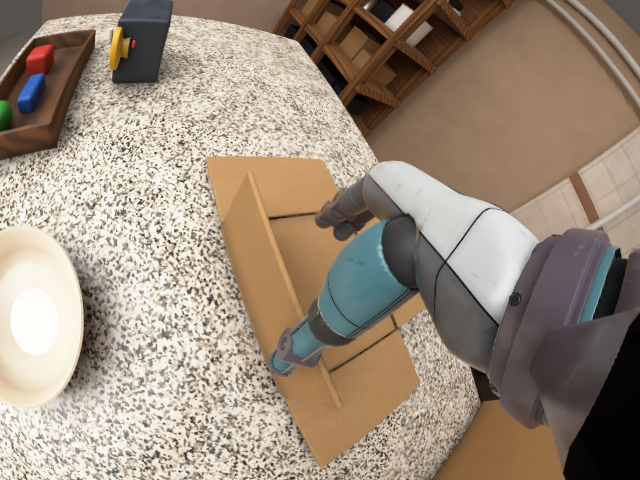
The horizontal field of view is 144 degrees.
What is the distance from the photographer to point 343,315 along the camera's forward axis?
0.111 meters

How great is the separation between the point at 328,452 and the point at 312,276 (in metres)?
0.237

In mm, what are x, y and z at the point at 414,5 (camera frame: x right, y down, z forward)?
(848, -2104, 1477)

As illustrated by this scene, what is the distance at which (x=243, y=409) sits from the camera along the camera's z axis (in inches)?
8.85

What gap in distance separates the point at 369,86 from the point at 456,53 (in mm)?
966

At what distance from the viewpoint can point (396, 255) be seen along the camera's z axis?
0.303 ft

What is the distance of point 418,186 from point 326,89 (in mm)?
681

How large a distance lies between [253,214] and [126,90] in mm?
369

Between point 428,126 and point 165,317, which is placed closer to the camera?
point 165,317

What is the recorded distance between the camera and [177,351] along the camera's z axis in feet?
0.713

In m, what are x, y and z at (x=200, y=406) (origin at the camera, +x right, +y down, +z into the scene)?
(-0.123, 0.172, 0.203)

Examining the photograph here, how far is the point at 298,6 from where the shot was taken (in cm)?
213.4

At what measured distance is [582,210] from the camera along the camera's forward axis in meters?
1.097

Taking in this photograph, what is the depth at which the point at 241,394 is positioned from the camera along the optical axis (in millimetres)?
232

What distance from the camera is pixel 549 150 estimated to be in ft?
4.103

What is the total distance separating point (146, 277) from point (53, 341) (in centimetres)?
13.3

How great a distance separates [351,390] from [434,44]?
7.723 feet

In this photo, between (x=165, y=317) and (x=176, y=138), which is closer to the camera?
(x=165, y=317)

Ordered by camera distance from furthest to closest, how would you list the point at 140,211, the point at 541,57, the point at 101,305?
the point at 541,57
the point at 140,211
the point at 101,305

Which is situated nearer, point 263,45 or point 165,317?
point 165,317

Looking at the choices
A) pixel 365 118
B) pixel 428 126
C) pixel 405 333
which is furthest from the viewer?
pixel 365 118

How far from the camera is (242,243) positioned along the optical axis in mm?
251

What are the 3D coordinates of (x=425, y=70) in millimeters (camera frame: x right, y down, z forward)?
(862, -1384, 1633)
